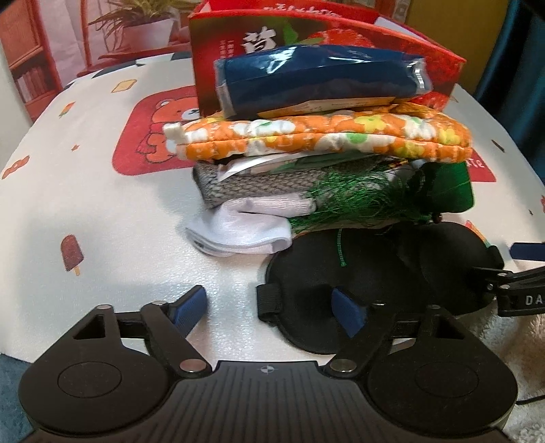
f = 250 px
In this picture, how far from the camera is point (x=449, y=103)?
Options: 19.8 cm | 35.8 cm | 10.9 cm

35.8 cm

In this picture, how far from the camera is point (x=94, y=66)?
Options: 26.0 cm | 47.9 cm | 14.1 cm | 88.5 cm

47.9 cm

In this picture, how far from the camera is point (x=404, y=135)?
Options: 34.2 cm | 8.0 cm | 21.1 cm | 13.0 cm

13.0 cm

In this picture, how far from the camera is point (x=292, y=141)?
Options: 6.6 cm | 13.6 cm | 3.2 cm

13.6 cm

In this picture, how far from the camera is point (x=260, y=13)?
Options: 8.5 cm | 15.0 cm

15.0 cm

